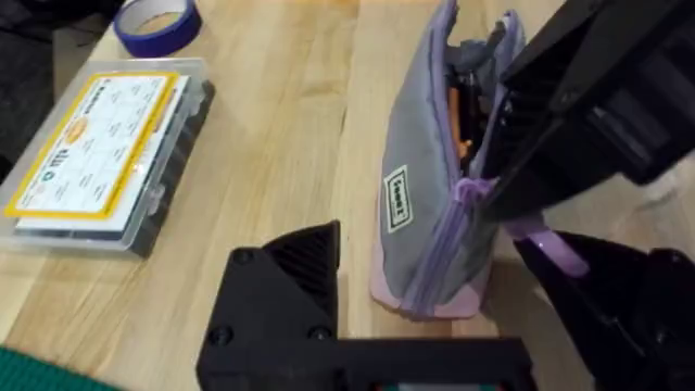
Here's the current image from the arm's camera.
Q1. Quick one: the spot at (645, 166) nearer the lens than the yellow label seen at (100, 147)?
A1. yes

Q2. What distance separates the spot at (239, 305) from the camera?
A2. The depth is 0.137 m.

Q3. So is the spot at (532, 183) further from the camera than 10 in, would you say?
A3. no

